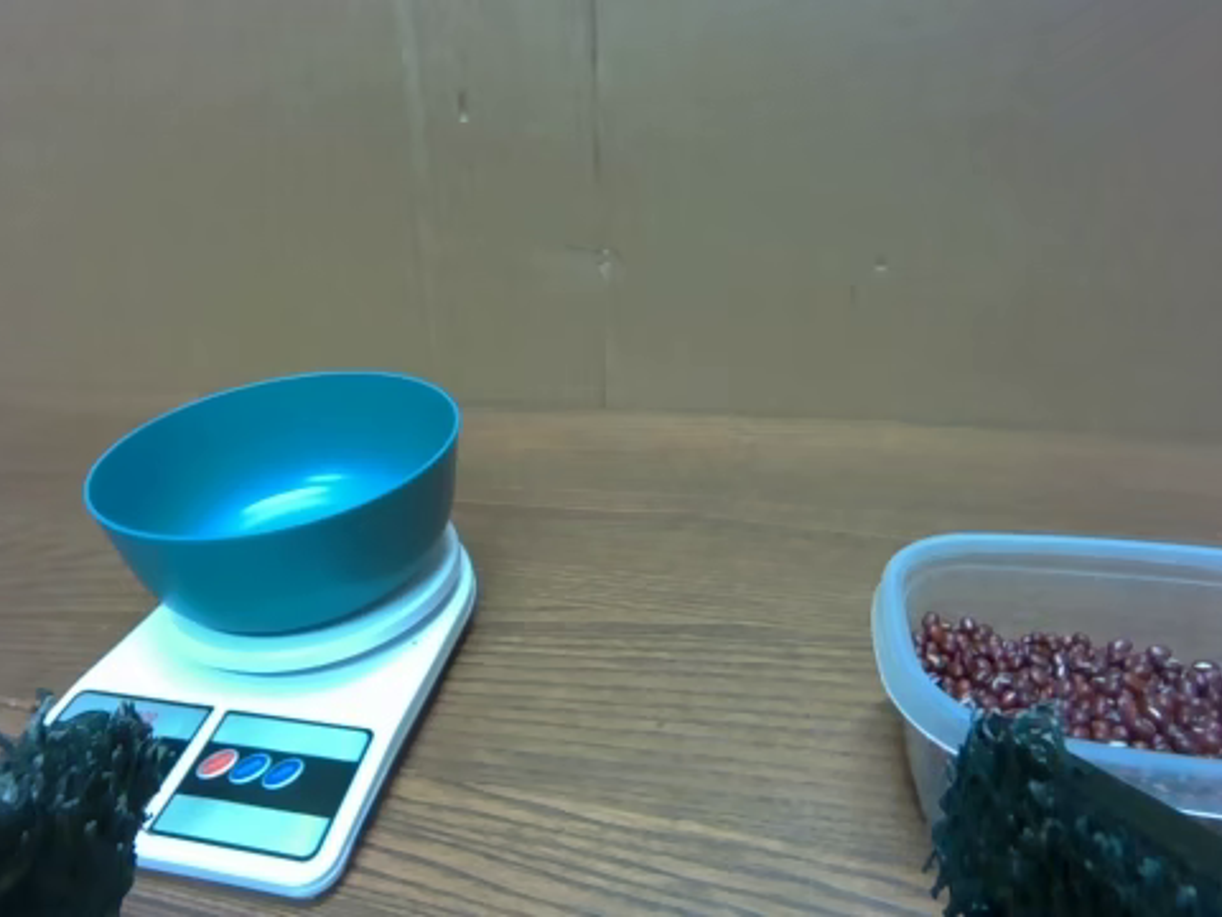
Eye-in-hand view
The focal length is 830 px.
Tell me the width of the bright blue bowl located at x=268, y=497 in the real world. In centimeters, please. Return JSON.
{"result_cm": 13.8}

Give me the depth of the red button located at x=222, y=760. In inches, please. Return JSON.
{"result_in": 12.5}

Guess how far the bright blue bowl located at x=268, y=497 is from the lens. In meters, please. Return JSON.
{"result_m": 0.450}

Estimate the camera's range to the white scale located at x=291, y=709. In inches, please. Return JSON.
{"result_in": 13.3}

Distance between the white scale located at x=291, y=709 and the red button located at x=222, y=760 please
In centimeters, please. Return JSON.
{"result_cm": 3.1}

